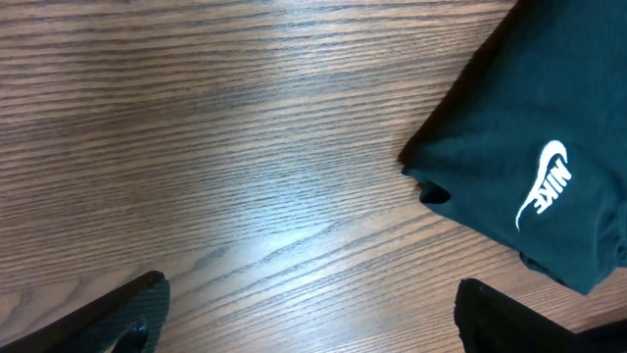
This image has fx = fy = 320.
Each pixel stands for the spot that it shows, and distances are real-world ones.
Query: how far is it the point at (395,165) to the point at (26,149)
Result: Approx. 191 millimetres
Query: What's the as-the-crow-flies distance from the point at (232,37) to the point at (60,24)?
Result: Approx. 70 millimetres
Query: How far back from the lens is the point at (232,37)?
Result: Approx. 146 millimetres
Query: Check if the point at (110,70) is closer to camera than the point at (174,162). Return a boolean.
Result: True
